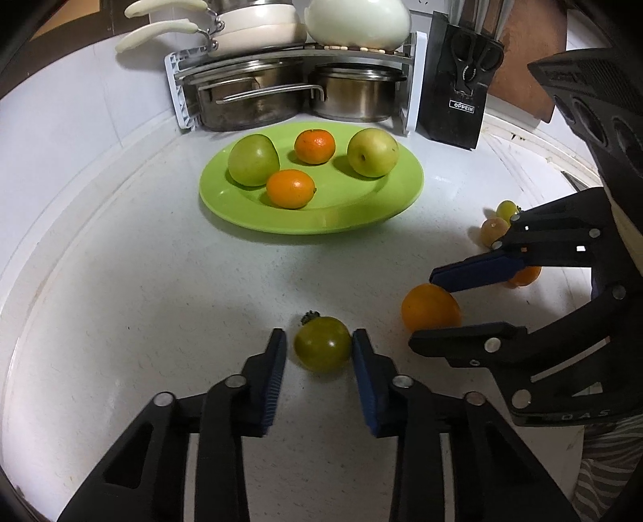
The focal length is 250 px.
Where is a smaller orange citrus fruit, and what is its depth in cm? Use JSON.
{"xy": [289, 188], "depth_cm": 17.9}
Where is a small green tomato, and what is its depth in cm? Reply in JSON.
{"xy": [322, 343], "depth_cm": 11.0}
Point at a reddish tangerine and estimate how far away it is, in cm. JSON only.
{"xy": [314, 146], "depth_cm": 22.3}
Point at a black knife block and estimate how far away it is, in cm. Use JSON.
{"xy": [447, 124], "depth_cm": 28.8}
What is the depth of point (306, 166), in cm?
24.3
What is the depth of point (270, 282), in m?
0.161
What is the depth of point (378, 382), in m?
0.079
